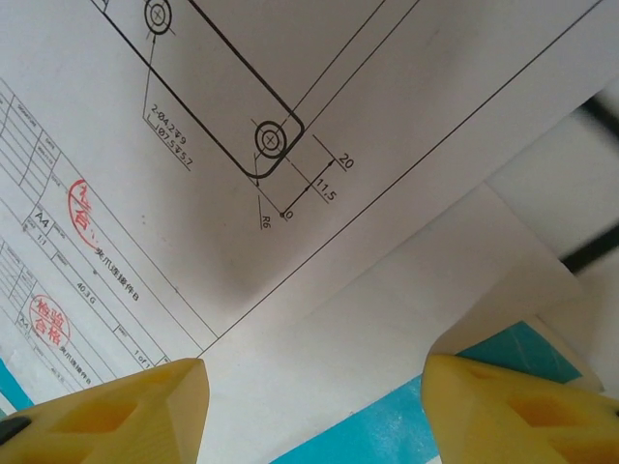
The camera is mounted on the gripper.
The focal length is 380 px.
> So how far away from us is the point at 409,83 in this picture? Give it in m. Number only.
0.072
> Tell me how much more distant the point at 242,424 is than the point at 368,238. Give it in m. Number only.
0.038
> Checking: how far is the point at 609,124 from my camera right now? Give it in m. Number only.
0.061
